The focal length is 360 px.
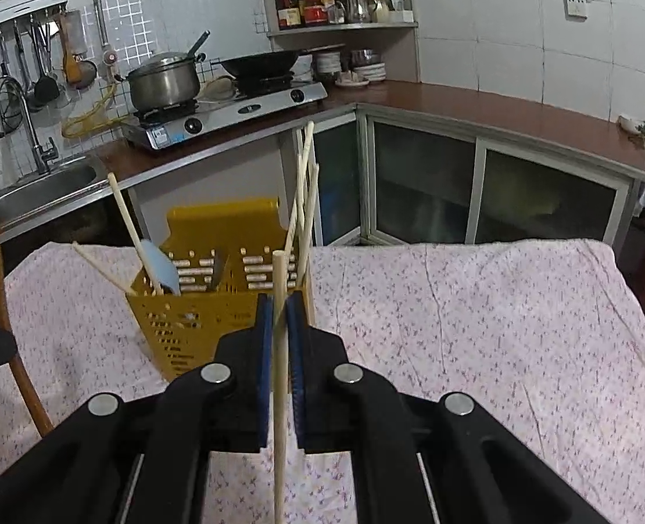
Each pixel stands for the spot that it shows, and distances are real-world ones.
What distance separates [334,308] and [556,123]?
1.099 m

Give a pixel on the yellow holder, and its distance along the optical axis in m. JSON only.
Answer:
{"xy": [193, 311], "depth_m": 0.273}

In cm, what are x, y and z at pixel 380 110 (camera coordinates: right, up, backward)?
(22.7, 55.3, -124.3)

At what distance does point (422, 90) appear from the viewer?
1.456 metres

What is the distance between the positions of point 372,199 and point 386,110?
41.3cm

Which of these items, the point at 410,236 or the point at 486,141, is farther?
the point at 410,236

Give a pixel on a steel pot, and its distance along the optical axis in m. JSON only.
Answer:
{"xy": [164, 81], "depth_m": 0.940}

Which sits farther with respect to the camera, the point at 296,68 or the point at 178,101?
the point at 296,68

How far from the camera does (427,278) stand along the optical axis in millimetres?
450

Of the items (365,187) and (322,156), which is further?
(365,187)

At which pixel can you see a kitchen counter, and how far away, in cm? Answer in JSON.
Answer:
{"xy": [478, 107], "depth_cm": 116.6}

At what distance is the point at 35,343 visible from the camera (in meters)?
0.367

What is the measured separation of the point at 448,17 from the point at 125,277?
167.9cm

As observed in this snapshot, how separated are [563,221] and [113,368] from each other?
3.896ft

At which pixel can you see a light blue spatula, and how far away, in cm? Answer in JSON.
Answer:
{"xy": [161, 270], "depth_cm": 31.1}

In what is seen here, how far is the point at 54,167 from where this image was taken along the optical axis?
1.009 meters

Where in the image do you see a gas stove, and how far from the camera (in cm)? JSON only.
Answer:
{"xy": [228, 113], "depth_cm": 103.7}

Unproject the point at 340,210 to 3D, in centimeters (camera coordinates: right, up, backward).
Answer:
(7.6, 21.8, -151.2)

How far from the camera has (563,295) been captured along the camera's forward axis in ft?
1.282

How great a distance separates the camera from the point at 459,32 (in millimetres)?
1322

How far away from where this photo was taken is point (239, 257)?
33.3 centimetres

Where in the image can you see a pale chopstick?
(278,404)

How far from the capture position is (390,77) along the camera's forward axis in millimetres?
1721
